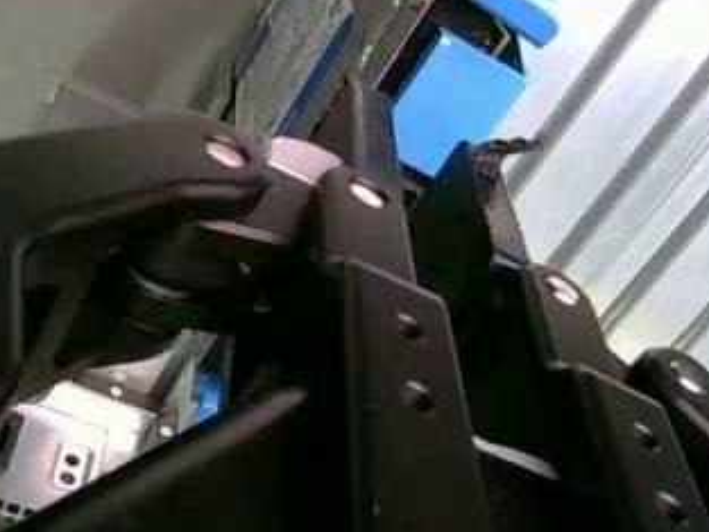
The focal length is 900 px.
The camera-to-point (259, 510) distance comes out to 74 mm.
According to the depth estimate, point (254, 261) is 110 mm from the camera.
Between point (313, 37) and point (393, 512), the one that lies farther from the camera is point (313, 37).
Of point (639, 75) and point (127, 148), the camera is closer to point (127, 148).
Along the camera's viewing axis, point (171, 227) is 101 mm out.
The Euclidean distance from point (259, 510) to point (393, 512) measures 12 mm.
